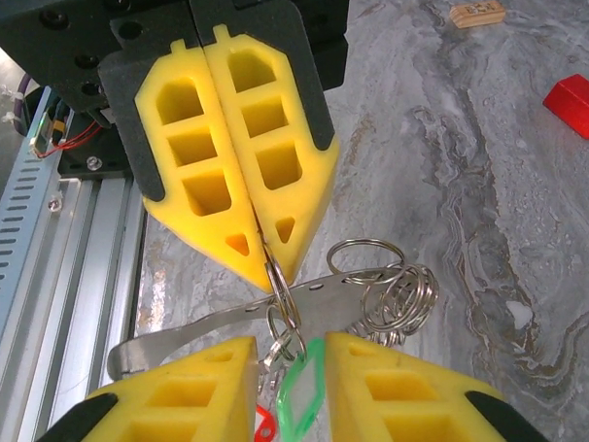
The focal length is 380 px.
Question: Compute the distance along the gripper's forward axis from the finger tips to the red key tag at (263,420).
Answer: In the pointing direction, the distance still to close between the jaws and the red key tag at (263,420) is 0.094 meters.

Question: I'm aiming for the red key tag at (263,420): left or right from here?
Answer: Measured against the claw, the red key tag at (263,420) lies left.

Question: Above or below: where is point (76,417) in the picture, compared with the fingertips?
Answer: In the picture, point (76,417) is below the fingertips.

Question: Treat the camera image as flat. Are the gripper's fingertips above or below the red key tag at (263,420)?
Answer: In the camera image, the gripper's fingertips are above the red key tag at (263,420).

